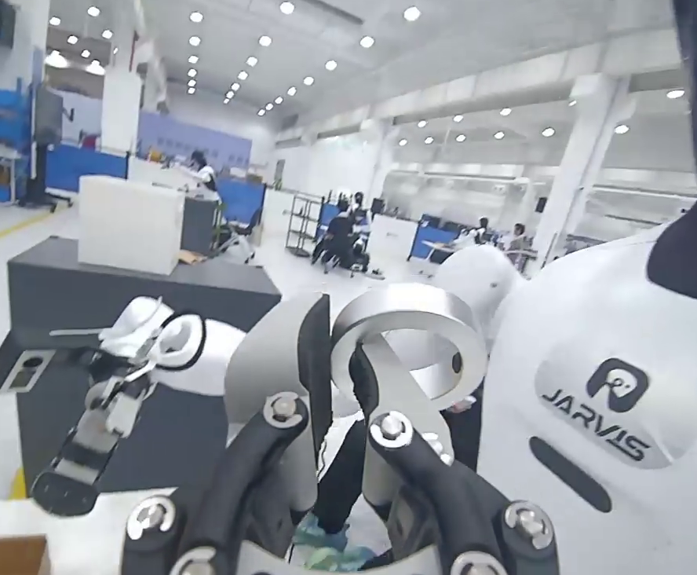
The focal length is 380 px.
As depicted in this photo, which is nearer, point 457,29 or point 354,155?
point 457,29

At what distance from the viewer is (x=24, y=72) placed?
4.694 m

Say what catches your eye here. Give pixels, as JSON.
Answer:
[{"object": "silver metal ring", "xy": [430, 313]}]

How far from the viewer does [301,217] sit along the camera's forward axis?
623.8cm

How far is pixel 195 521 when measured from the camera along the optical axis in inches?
2.54

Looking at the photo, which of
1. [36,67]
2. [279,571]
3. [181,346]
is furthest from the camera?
[36,67]

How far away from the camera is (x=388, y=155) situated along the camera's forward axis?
22.858 ft

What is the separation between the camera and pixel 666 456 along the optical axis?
19.9 centimetres

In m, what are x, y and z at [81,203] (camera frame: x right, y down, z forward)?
(-0.729, -0.231, 1.010)

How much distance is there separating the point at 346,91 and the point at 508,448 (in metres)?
7.895

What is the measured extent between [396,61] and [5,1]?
5.390 meters

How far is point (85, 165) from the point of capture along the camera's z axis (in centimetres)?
569.2

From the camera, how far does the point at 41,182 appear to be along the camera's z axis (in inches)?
213.57

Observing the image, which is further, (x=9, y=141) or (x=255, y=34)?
(x=255, y=34)

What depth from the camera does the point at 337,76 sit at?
282.62 inches

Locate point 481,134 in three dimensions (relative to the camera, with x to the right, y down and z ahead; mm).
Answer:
(2370, -2713, 7014)

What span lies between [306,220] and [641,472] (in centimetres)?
615.9

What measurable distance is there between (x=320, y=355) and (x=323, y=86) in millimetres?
7999
